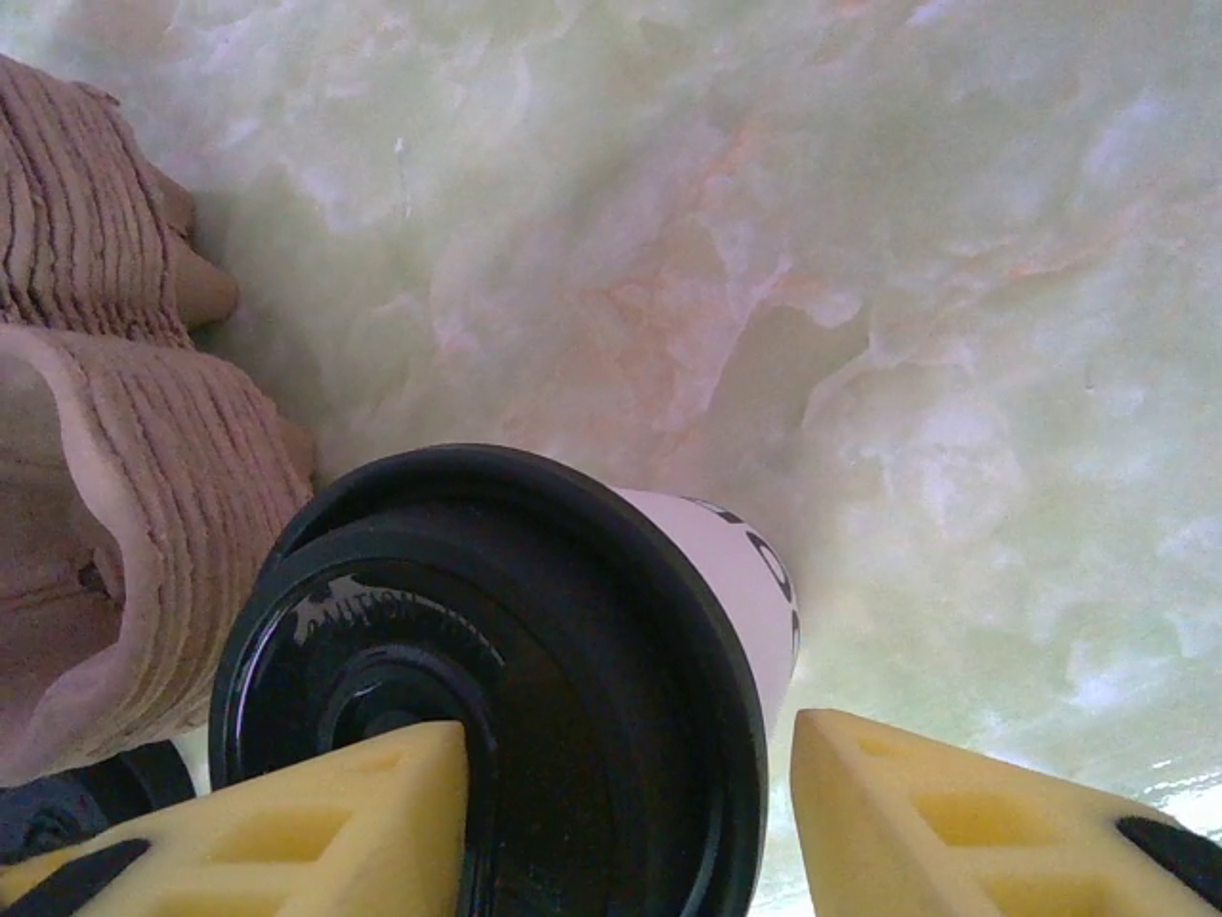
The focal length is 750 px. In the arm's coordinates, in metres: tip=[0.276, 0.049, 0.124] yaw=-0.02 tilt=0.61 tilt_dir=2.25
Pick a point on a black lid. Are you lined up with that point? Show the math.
Black lid: at (556, 633)
Going straight down, the gripper lands at: (630, 751)
Gap right in the picture: about -0.004 m
Gap up in the picture: about 0.017 m
Picture right, in the arm's axes = (cos(yaw), sin(yaw)) = (cos(-0.02), sin(-0.02)) = (1.000, -0.020)
Picture up, in the arm's axes = (-sin(yaw), cos(yaw)) = (0.020, 1.000)
Move = gap right * picture right + gap up * picture up = -0.004 * (1.000, -0.020) + 0.017 * (0.020, 1.000) = (-0.004, 0.017) m
Target = tip + move = (0.276, 0.049) + (-0.004, 0.017) = (0.272, 0.066) m
Distance to move = sqrt((-0.004)^2 + 0.017^2) = 0.017 m
Lined up (within 0.02 m)? 0.017 < 0.02, so yes
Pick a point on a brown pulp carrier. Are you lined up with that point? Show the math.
Brown pulp carrier: at (96, 497)
Going straight down, the gripper lands at: (630, 751)
Gap right in the picture: about -0.140 m
Gap up in the picture: about 0.033 m
Picture right, in the arm's axes = (cos(yaw), sin(yaw)) = (cos(-0.02), sin(-0.02)) = (1.000, -0.020)
Picture up, in the arm's axes = (-sin(yaw), cos(yaw)) = (0.020, 1.000)
Move = gap right * picture right + gap up * picture up = -0.140 * (1.000, -0.020) + 0.033 * (0.020, 1.000) = (-0.139, 0.036) m
Target = tip + move = (0.276, 0.049) + (-0.139, 0.036) = (0.137, 0.085) m
Distance to move = sqrt((-0.139)^2 + 0.036^2) = 0.144 m
Lined up (within 0.02 m)? 0.144 >= 0.02, so no
